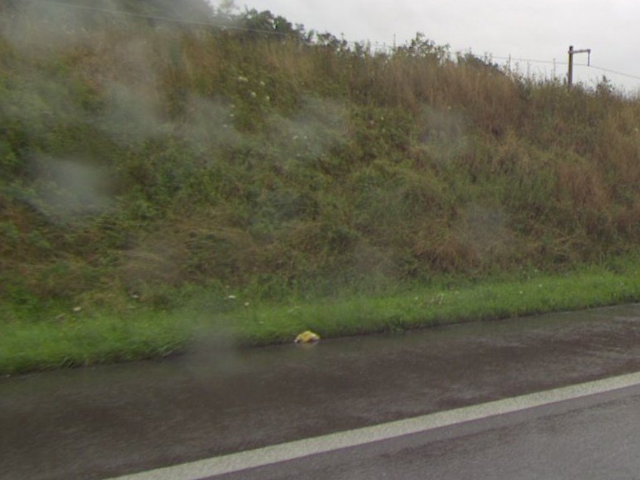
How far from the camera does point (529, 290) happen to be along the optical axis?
11.6m

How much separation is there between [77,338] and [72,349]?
1.62 feet

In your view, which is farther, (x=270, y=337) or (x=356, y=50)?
(x=356, y=50)

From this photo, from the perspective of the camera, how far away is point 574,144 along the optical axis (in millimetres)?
20255

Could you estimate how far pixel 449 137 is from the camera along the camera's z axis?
18.8m

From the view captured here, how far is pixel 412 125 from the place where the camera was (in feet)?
58.0

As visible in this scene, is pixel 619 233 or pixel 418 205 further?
pixel 619 233

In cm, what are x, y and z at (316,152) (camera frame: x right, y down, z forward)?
(-4, -159, 1581)

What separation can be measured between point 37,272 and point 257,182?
4.29 m

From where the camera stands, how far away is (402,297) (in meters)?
11.0

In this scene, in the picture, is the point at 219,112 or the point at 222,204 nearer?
the point at 222,204

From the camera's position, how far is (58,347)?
27.1 feet

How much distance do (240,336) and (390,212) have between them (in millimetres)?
6254

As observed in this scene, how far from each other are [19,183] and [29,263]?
1.16 metres

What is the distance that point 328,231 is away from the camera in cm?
1383

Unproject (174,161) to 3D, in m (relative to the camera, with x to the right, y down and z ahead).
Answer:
(-2.34, -1.27, 14.41)

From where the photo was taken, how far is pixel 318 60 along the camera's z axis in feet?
62.5

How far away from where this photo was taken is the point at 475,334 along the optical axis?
375 inches

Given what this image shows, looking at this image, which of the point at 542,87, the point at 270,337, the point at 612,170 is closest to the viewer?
the point at 270,337

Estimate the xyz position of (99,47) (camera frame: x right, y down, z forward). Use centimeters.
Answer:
(-418, -364, 1705)

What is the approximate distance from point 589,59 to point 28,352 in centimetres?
4161

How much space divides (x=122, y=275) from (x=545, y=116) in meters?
12.2

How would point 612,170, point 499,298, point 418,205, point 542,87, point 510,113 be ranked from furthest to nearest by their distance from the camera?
point 542,87 → point 510,113 → point 612,170 → point 418,205 → point 499,298
